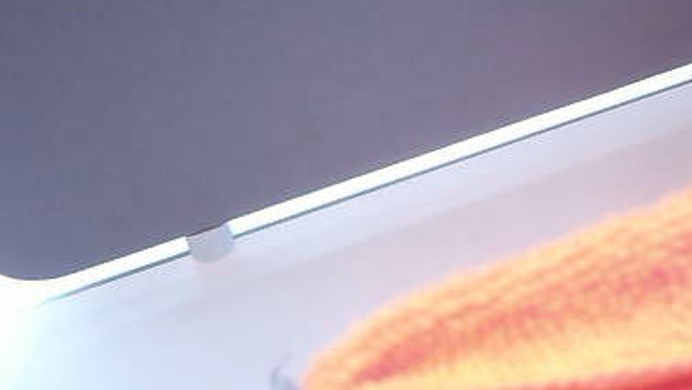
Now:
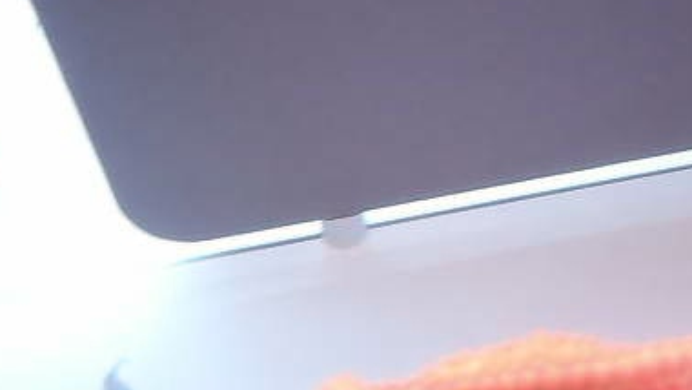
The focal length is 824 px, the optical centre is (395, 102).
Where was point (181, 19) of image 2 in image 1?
[0, 56]
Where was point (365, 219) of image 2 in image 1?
[230, 230]
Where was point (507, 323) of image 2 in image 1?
[374, 307]
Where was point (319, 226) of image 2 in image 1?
[184, 244]
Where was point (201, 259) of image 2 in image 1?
[68, 295]
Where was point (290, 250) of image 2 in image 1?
[158, 272]
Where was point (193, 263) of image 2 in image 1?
[60, 300]
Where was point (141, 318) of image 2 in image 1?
[9, 363]
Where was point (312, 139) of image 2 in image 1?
[160, 158]
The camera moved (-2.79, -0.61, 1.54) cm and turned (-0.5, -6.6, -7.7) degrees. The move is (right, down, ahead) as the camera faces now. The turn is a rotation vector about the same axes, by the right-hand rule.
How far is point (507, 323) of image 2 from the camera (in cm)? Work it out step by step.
Match in image 1: (374, 307)
Lens distortion: small
Corrected for the turn = (374, 307) rotated by (0.5, 6.6, 7.7) degrees = (442, 301)
Parallax in x = 442 - 507 = -65 px
Pixels from centre = 442 - 395 = 47 px
Depth = (focal length · move right - pixels from centre · move ahead) / parallax = (824 · (-2.79) - 47 · 1.54) / (-65) = (-2298.96 - 72.38) / (-65) = -2371.34 / (-65) = 36.5 cm
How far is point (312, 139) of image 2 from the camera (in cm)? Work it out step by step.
Match in image 1: (160, 158)
Lens distortion: small
Corrected for the turn = (160, 158) rotated by (0.5, 6.6, 7.7) degrees = (255, 125)
Parallax in x = 255 - 312 = -57 px
Pixels from centre = 255 - 395 = -140 px
Depth = (focal length · move right - pixels from centre · move ahead) / parallax = (824 · (-2.79) - (-140) · 1.54) / (-57) = (-2298.96 - (-215.6)) / (-57) = -2083.36 / (-57) = 36.6 cm
